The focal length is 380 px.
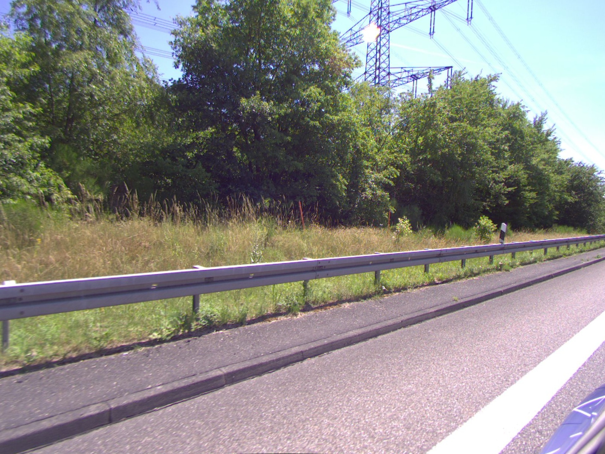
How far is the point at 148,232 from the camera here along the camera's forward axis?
892 centimetres

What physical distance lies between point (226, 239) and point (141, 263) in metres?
2.39

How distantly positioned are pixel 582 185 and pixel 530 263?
1741 inches

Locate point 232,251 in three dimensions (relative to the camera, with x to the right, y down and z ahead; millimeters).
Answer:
(-1695, 557, 8956)

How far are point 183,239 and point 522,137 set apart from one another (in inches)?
1510

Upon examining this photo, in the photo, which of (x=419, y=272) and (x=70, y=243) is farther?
(x=419, y=272)

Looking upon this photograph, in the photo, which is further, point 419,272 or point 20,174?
point 20,174

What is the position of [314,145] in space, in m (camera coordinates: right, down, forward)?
(0.46, -3.24, 15.49)

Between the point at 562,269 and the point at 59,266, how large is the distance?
1315 cm

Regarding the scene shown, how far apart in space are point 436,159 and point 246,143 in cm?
1512

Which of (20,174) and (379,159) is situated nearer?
(20,174)

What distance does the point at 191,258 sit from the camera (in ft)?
25.9

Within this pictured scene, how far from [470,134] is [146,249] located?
2275 cm

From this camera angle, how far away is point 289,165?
14.6m

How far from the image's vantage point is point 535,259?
13.3 meters

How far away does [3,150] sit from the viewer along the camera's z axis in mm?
8306

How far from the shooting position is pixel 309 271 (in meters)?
5.64

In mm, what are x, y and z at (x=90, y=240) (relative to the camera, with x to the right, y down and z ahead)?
(-4259, 253, 7349)

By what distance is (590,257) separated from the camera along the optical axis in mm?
15476

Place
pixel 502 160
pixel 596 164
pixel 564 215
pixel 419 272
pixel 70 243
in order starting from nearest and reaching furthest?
pixel 70 243 < pixel 419 272 < pixel 502 160 < pixel 564 215 < pixel 596 164

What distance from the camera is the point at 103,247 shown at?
7366 millimetres

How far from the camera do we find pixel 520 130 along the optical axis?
34066 millimetres

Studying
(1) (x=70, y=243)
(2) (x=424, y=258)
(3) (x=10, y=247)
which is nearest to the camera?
(3) (x=10, y=247)
